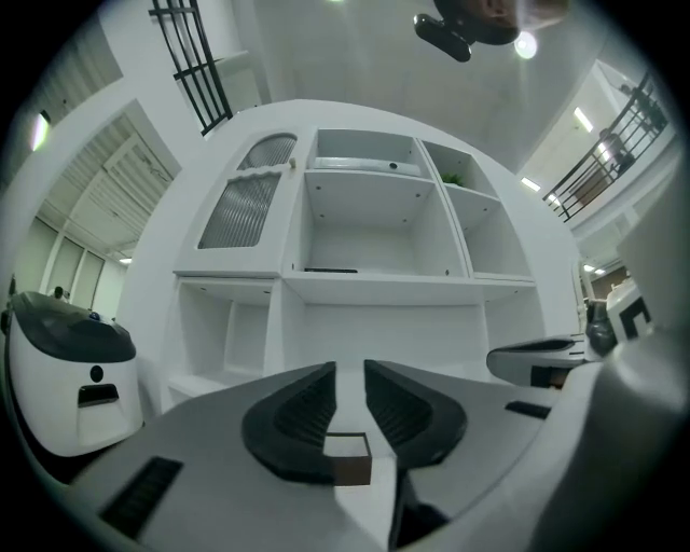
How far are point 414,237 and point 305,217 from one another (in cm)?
39.8

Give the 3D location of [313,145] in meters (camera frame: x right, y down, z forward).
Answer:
(-0.118, -0.468, 0.473)

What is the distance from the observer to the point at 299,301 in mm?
433

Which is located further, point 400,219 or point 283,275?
point 400,219

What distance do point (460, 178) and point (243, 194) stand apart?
2.555 feet

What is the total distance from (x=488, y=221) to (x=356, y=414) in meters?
0.82

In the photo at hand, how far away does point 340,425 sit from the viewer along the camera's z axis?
391 mm

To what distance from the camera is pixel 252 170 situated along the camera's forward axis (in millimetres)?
393

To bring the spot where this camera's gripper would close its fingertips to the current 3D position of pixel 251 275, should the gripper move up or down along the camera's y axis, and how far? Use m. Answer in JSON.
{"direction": "up", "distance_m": 0.058}

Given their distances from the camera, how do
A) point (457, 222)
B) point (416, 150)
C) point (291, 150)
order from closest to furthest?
point (457, 222) → point (291, 150) → point (416, 150)

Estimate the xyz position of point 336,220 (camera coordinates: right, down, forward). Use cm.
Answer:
(-3.8, -22.1, 60.4)

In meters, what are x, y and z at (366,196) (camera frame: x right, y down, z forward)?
(0.062, -0.261, 0.489)

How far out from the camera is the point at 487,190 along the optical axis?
0.47 meters

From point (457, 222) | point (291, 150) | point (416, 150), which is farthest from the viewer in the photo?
point (416, 150)

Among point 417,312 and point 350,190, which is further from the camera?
point 417,312

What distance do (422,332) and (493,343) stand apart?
0.31 metres

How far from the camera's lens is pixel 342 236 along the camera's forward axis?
613 millimetres

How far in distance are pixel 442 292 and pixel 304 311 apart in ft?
1.31

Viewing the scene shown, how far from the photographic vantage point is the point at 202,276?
296mm

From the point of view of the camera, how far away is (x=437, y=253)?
0.43 metres

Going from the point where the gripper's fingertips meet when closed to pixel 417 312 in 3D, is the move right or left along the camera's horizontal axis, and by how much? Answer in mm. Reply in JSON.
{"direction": "right", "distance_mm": 235}

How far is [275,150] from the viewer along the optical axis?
0.45 metres

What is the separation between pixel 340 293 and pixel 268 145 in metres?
0.60

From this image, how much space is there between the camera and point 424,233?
50.4cm

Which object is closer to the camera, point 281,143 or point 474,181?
point 281,143

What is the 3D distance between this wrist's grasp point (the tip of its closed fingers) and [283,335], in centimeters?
24.4

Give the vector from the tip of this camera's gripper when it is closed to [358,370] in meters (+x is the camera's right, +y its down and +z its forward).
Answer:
(0.028, 0.228, 0.344)
